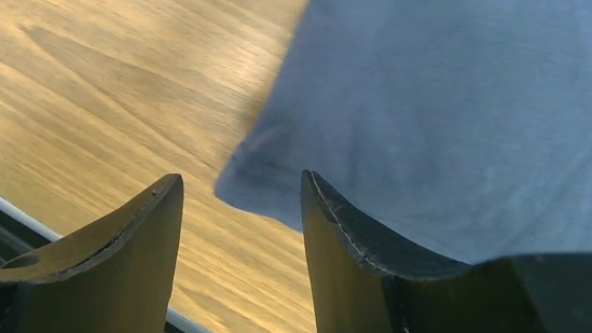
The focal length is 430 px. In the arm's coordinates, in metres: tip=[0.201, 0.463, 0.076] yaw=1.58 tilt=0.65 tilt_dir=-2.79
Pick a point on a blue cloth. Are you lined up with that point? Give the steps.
Blue cloth: pixel (437, 87)
Spot straight below the gripper: (269, 145)
Error right in the image ~ 0.068 m
Error up in the image ~ 0.028 m
Image right, in the arm's axes = (cos(yaw), sin(yaw)) = (cos(1.58), sin(1.58)) = (-0.009, 1.000)
Image up, in the arm's axes = (-sin(yaw), cos(yaw)) = (-1.000, -0.009)
Move = error right * image right + error up * image up = 0.068 * (-0.009, 1.000) + 0.028 * (-1.000, -0.009) = (-0.029, 0.068) m
Target = tip + move = (0.201, 0.463) + (-0.029, 0.068) = (0.172, 0.531) m
Length of the move = sqrt((-0.029)**2 + 0.068**2) = 0.074 m
Lined up (within 0.02 m)? 0.074 >= 0.02, so no
